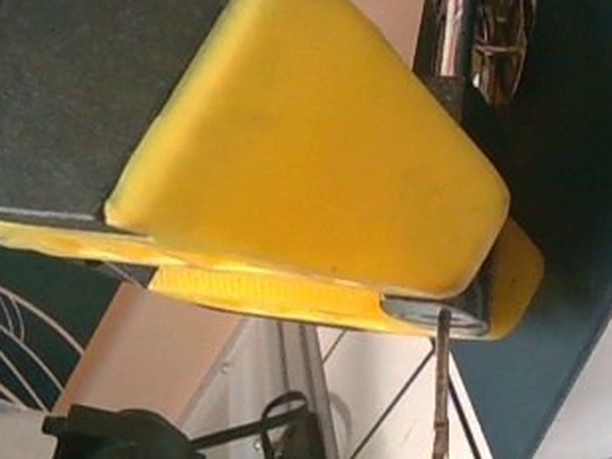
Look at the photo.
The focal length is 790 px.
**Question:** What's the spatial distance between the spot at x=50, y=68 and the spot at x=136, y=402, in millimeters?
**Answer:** The distance is about 714 mm.

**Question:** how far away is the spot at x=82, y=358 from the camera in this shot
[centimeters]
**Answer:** Maybe 74.0 cm.

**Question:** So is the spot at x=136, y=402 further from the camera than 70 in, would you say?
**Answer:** No

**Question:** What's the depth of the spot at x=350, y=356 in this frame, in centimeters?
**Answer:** 49.9 cm from the camera.

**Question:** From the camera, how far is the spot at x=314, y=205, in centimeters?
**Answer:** That's 8.2 cm.

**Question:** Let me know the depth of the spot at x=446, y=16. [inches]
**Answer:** Depth: 4.0 in.

